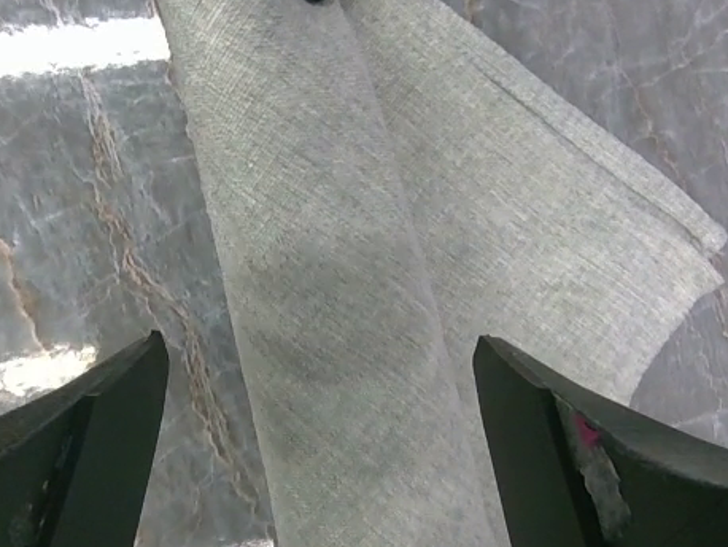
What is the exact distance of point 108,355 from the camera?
0.180m

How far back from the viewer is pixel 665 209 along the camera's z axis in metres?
0.221

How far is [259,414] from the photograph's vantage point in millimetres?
168

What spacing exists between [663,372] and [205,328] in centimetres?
16.5

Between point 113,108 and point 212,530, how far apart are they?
13.3 centimetres

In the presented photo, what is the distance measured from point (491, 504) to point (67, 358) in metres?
0.140

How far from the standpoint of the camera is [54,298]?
0.572ft

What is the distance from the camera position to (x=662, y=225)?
222 millimetres

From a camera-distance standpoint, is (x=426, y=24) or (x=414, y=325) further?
(x=426, y=24)

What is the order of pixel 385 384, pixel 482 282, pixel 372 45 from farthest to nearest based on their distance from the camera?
pixel 482 282 > pixel 372 45 > pixel 385 384

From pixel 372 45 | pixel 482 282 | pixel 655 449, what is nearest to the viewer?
pixel 655 449

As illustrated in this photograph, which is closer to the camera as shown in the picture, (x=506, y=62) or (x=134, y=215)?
(x=134, y=215)

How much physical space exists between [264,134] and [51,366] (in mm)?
93

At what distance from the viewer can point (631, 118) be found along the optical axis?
21.4 cm

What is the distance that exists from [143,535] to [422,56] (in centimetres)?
17.2

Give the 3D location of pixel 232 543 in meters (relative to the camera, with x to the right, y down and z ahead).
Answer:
(-0.042, 0.087, 0.199)

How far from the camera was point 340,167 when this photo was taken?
16.1 centimetres

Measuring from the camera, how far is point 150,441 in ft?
0.438

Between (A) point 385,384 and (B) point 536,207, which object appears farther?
(B) point 536,207

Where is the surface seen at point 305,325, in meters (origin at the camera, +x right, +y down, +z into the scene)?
(-0.015, 0.013, 0.161)

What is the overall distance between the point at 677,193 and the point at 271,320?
0.152 m

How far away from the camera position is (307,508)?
0.167 meters

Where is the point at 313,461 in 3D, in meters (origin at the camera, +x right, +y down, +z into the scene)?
(-0.013, 0.050, 0.166)
